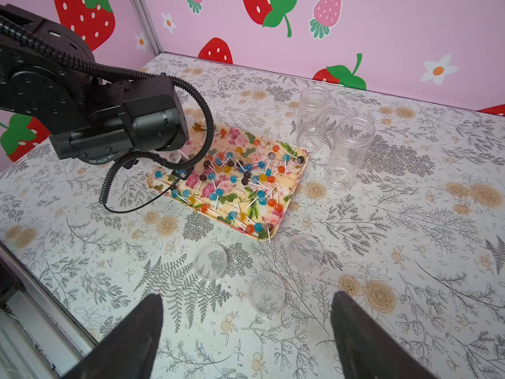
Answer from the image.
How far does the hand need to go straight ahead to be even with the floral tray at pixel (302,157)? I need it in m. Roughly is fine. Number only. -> 0.36
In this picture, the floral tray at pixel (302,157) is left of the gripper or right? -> right
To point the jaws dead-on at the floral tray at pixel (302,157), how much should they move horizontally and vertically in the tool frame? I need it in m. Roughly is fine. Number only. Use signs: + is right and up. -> [0.12, -0.06]
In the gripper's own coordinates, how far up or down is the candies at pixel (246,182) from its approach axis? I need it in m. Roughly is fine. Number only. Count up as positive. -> -0.09
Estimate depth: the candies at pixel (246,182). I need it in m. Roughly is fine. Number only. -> 0.42
